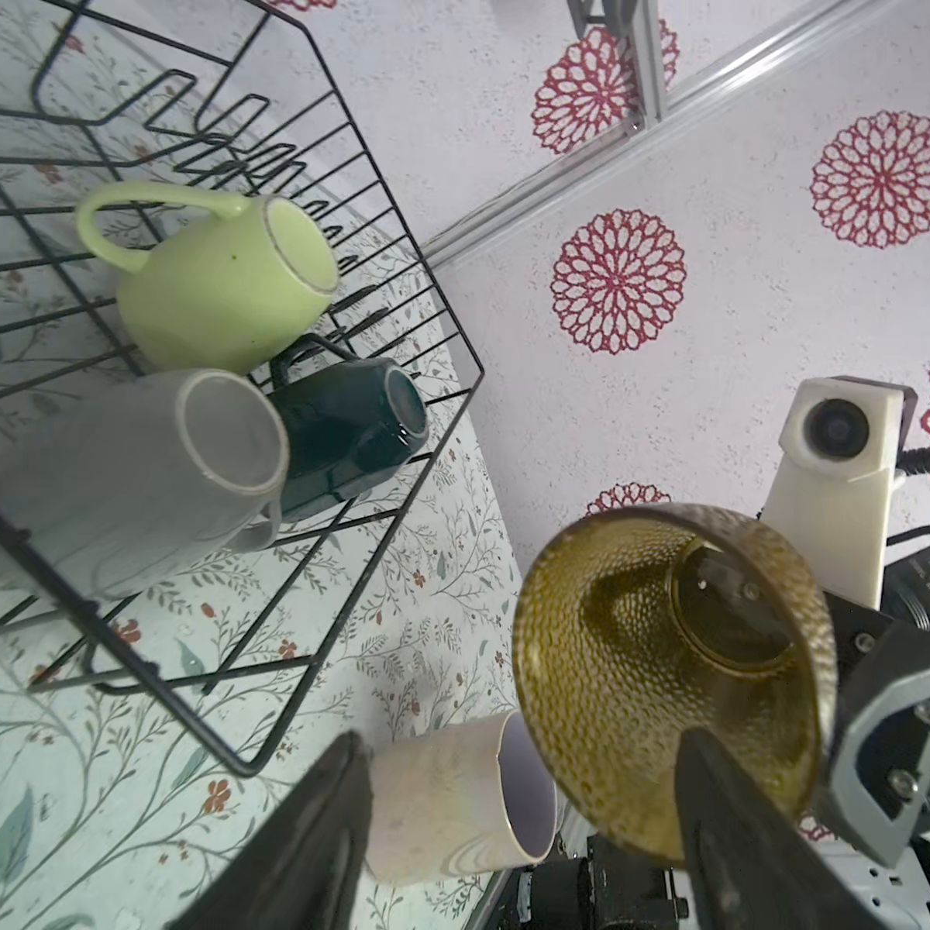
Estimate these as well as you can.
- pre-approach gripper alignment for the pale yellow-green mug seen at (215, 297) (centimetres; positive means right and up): (-16.8, +3.5)
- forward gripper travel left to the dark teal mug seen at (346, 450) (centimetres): 22.1
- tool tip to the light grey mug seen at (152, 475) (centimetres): 17.0
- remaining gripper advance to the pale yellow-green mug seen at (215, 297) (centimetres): 23.5
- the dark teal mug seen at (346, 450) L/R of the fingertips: left
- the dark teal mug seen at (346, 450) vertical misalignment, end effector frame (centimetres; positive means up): -4.7
